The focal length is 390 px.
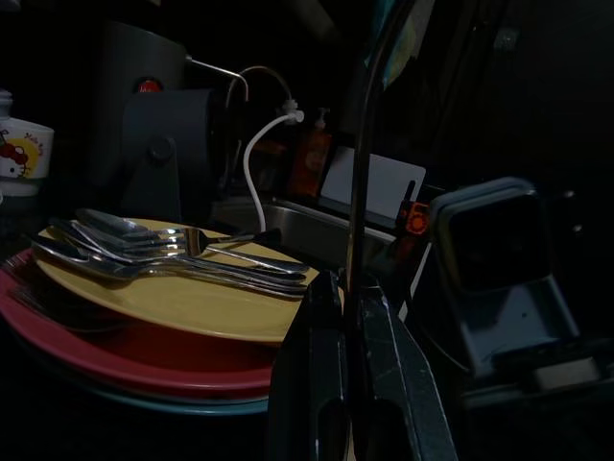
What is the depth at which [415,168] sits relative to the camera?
0.986 meters

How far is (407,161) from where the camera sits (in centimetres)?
102.4

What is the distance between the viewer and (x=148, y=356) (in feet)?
0.634

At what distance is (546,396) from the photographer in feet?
0.471

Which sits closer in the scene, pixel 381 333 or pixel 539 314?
pixel 381 333

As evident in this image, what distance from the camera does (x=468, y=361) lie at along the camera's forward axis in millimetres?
163

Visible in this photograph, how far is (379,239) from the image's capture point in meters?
0.843

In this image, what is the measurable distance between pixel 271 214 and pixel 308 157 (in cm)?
16.2

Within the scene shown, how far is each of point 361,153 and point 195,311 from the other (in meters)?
0.187

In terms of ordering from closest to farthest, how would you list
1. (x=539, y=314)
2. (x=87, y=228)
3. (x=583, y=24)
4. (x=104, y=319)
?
(x=539, y=314) → (x=104, y=319) → (x=87, y=228) → (x=583, y=24)

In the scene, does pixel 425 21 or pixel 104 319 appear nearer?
pixel 104 319

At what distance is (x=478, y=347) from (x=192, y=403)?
12.9cm

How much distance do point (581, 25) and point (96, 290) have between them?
1.129 meters

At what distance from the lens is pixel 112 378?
0.168 metres

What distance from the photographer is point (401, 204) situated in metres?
0.914

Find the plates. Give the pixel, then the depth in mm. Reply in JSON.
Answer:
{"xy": [172, 298], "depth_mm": 246}

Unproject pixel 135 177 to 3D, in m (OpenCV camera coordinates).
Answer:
(-0.204, -0.057, 0.451)

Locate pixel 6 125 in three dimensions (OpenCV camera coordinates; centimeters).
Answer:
(-32.0, -10.6, 40.5)
